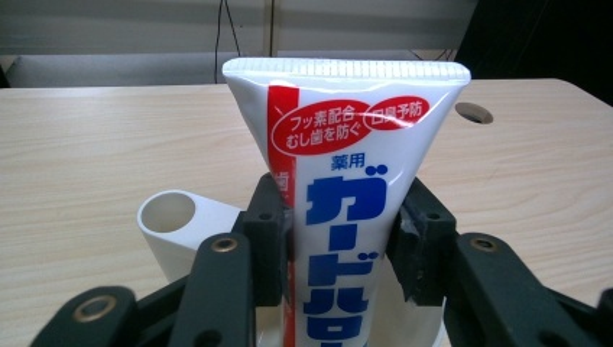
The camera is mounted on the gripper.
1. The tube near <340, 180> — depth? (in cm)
7.7 centimetres
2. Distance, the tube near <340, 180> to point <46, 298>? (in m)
0.205 metres
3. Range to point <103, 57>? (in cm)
119.5 centimetres
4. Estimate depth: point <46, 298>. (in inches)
7.2 inches
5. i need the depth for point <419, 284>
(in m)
0.078 metres
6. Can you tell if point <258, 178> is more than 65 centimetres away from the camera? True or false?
False
